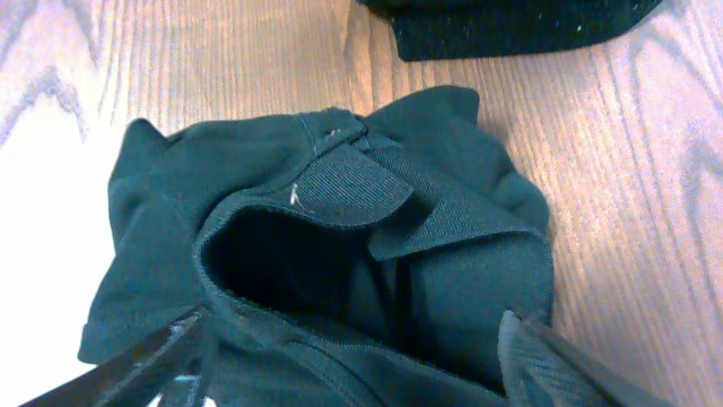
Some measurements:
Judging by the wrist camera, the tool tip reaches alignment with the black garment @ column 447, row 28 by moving up.
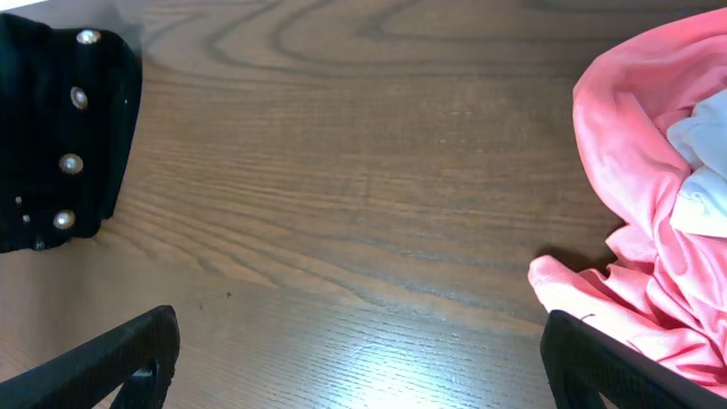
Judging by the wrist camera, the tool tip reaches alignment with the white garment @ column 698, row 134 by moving up.
